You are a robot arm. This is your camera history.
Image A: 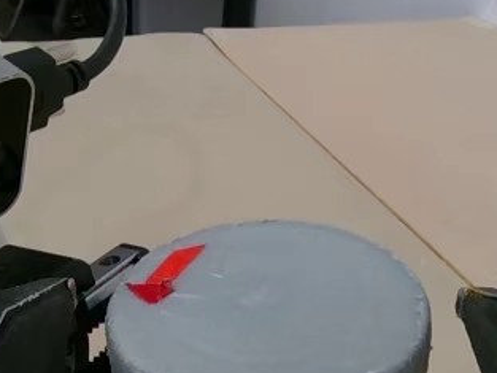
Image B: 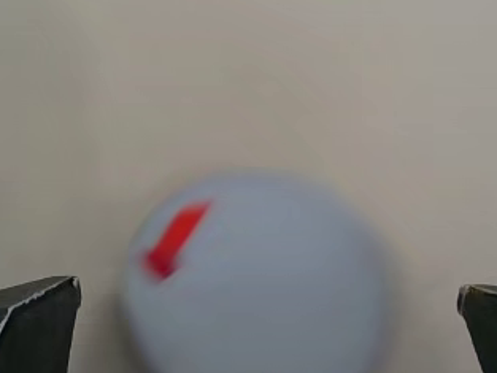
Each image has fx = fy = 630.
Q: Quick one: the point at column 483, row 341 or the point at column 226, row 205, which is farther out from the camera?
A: point at column 226, row 205
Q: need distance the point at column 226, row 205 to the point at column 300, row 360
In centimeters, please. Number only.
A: 3.2
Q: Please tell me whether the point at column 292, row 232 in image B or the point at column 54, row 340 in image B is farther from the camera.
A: point at column 292, row 232 in image B
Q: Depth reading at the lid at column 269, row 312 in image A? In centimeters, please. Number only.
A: 9.4
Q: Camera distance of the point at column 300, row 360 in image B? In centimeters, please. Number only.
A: 10.3
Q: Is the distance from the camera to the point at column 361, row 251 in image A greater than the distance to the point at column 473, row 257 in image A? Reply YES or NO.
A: NO.
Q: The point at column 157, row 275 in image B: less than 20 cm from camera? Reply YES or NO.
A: YES.
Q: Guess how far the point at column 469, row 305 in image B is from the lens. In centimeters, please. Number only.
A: 9.6
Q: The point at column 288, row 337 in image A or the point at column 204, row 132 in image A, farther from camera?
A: point at column 204, row 132 in image A
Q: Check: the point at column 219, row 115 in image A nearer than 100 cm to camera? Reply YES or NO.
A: YES.
